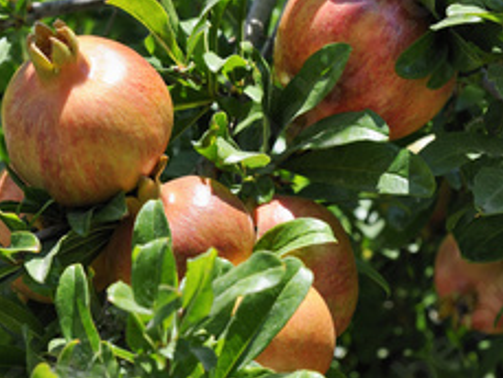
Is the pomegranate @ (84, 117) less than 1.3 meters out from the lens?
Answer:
yes
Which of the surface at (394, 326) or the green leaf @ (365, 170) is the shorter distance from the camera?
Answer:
green leaf @ (365, 170)
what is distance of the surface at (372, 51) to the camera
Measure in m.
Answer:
0.848
